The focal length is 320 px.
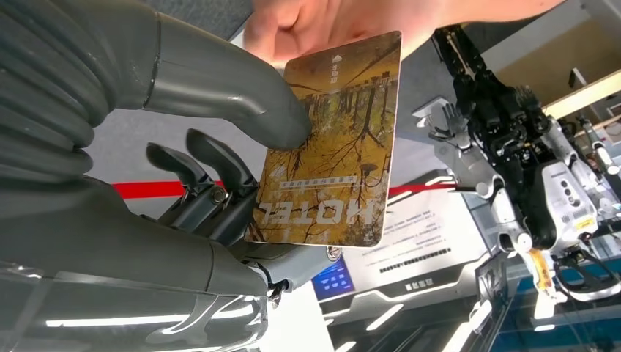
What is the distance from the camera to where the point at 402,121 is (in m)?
3.51

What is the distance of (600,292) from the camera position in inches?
58.16

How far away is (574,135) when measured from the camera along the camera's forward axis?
3.55 metres

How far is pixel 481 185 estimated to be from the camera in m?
1.57

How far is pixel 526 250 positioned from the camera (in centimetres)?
150.2

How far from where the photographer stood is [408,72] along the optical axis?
263.8 centimetres

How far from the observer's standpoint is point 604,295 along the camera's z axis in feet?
4.85

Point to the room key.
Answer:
(332, 140)
